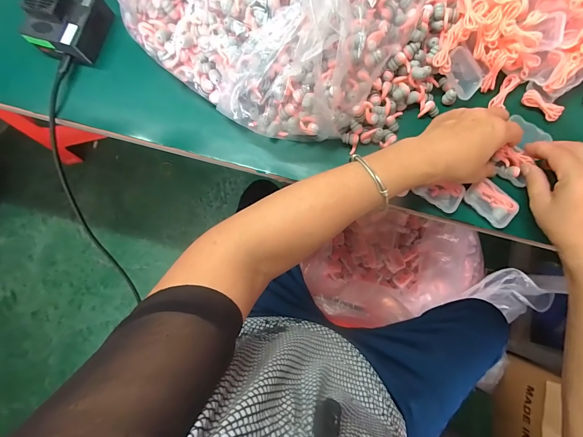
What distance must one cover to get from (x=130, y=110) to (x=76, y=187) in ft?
2.954

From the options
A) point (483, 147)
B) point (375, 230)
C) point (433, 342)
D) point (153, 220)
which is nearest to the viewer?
point (483, 147)

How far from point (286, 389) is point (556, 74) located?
1.469ft

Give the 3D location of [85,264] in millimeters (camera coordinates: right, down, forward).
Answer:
(-695, 156, 1062)

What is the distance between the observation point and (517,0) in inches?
12.15

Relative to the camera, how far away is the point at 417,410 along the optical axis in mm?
436

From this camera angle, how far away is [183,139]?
35.8 cm

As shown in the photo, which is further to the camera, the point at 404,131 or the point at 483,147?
the point at 404,131

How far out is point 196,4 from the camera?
0.320 metres

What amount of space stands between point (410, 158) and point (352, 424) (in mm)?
265

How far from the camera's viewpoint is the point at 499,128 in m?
0.270

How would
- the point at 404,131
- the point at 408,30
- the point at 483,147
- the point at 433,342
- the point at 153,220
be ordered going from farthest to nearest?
1. the point at 153,220
2. the point at 433,342
3. the point at 404,131
4. the point at 408,30
5. the point at 483,147

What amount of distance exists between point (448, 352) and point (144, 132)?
1.758 ft

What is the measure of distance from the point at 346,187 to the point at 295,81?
0.490ft

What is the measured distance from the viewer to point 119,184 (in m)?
1.080

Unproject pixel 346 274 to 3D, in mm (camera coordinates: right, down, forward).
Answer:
(152, 153, 810)

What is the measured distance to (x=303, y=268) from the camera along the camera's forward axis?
0.655m

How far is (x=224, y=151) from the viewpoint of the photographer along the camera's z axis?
0.349m

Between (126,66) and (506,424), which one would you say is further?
(506,424)

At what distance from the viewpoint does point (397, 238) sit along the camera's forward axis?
816 mm

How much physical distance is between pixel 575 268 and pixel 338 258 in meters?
0.563

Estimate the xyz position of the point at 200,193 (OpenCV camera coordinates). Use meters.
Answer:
(-0.310, -0.088, 1.054)
